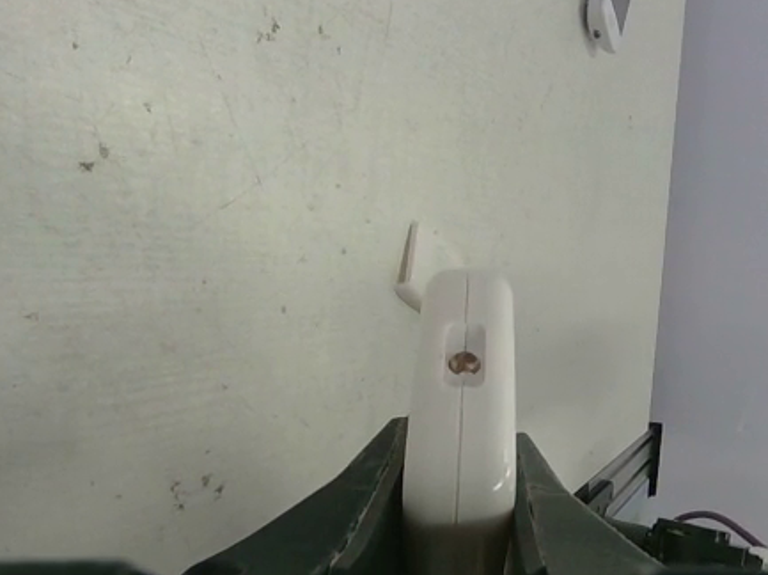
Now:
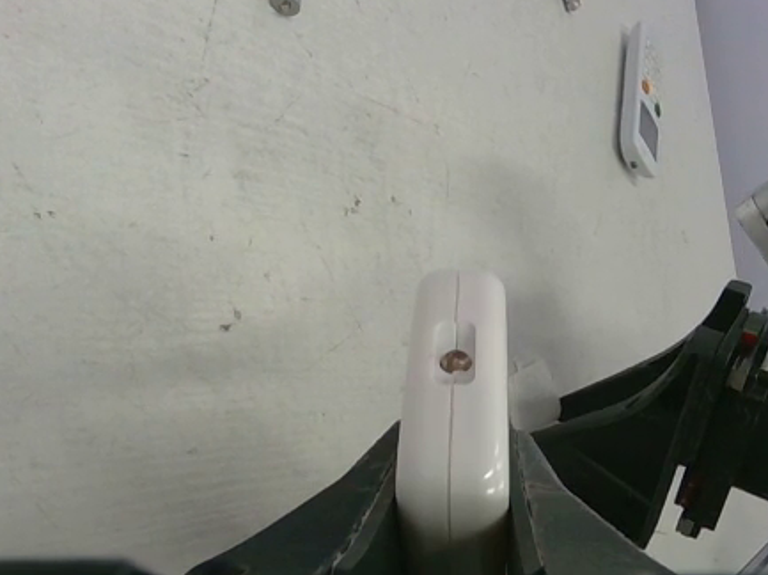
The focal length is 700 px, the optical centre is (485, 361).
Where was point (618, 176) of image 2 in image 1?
[577, 44]
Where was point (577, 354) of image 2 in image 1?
[498, 237]
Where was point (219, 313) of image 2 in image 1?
[79, 146]
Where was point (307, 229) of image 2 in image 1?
[207, 53]
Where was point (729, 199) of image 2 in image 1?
[684, 84]
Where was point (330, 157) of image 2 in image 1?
out of view
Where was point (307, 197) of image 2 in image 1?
[211, 11]
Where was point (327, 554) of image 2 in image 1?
on the gripper
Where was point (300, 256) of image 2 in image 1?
[194, 86]
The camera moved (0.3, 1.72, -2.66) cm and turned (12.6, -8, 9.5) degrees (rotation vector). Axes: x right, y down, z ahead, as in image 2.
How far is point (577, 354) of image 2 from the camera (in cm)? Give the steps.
Same point in image 1: (498, 237)
Lens distortion: small
Corrected for the turn = (498, 237) rotated by (-12.6, 8, -9.5) degrees = (588, 383)
Disparity in y = 383 - 354 = 29 px
Pixels from centre = 383 - 361 = 22 px
Depth = (focal length * move down - pixels from centre * move ahead) / disparity = (700 * 1.72 - 22 * (-2.66)) / 29 = (1204 - (-58.52)) / 29 = 1262.52 / 29 = 43.5 cm
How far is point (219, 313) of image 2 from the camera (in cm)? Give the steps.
Same point in image 1: (79, 146)
Lens distortion: small
Corrected for the turn = (79, 146) rotated by (-12.6, 8, -9.5) degrees = (196, 369)
Disparity in y = 369 - 313 = 56 px
Pixels from centre = 369 - 361 = 8 px
Depth = (focal length * move down - pixels from centre * move ahead) / disparity = (700 * 1.72 - 8 * (-2.66)) / 56 = (1204 - (-21.28)) / 56 = 1225.28 / 56 = 21.9 cm
